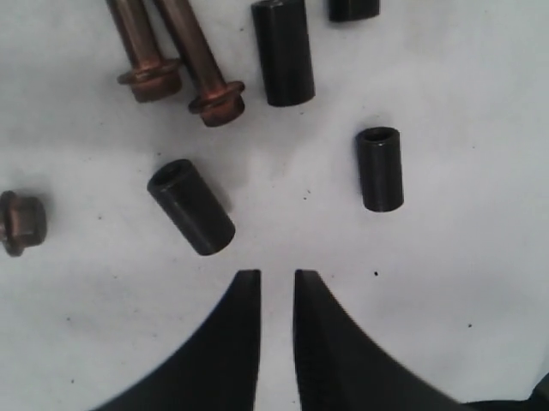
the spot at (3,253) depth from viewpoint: 14.4 centimetres
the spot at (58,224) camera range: 14.7 centimetres
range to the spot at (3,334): 15.5 centimetres
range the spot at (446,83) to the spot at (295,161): 7.6 centimetres
